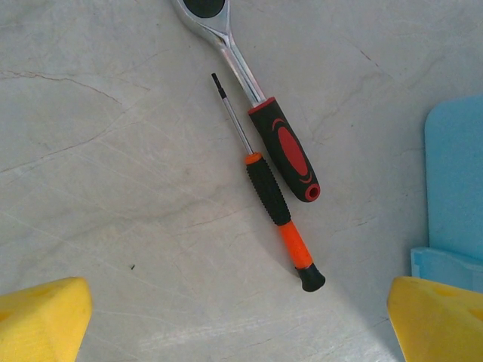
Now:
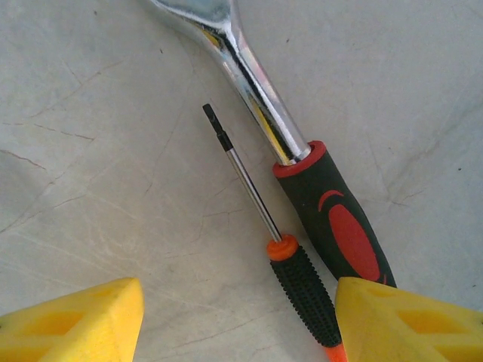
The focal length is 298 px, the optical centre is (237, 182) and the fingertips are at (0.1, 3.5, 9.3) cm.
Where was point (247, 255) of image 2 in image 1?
[232, 166]
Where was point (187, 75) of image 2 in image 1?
[202, 60]
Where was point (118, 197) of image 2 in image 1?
[160, 124]
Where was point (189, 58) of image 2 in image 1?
[204, 51]
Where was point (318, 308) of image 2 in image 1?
[275, 197]
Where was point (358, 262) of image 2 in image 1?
[295, 162]
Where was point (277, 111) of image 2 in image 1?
[249, 77]
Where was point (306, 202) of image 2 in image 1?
[265, 126]
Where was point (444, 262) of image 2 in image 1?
[350, 183]
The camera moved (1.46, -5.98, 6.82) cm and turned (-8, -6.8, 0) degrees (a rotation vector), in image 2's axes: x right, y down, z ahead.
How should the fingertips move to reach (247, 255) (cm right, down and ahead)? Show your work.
In image 1: (232, 166)
Lens distortion: small
Without the rotation = (232, 166) rotated by (8, 6.8, 0) degrees = (268, 123)
Disparity in y = 123 − 255 = -132 px
Pixels from centre = 123 − 182 = -59 px
Depth = (focal length × move down − pixels from centre × move ahead) / disparity = (298 × (-5.98) − (-59) × 6.82) / (-132) = (-1782.04 − (-402.38)) / (-132) = -1379.66 / (-132) = 10.5 cm
Right of the camera = (x − centre x) × depth / focal length = (247 − 237) × 10.5 / 298 = 0.4 cm
Down from the camera = (y − centre y) × depth / focal length = (255 − 182) × 10.5 / 298 = 2.6 cm
Offset = (right, down, depth) − fingertips = (0.4, 2.6, 10.5) − (0.1, 3.5, 9.3) = (0.3, -0.9, 1.2) cm
Would closing now pinch that exact spot? maybe
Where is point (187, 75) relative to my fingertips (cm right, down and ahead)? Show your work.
In image 1: (202, 60)
Lens distortion: small
Without the rotation = (202, 60) rotated by (8, 6.8, 0) degrees = (236, 9)
Disparity in y = 9 − 75 = -66 px
Pixels from centre = 9 − 182 = -173 px
Depth = (focal length × move down − pixels from centre × move ahead) / disparity = (298 × (-5.98) − (-173) × 6.82) / (-66) = (-1782.04 − (-1179.86)) / (-66) = -602.18 / (-66) = 9.1 cm
Right of the camera = (x − centre x) × depth / focal length = (187 − 237) × 9.1 / 298 = -1.5 cm
Down from the camera = (y − centre y) × depth / focal length = (75 − 182) × 9.1 / 298 = -3.3 cm
Offset = (right, down, depth) − fingertips = (-1.5, -3.3, 9.1) − (0.1, 3.5, 9.3) = (-1.6, -6.8, -0.2) cm
Would closing now pinch that exact spot? no
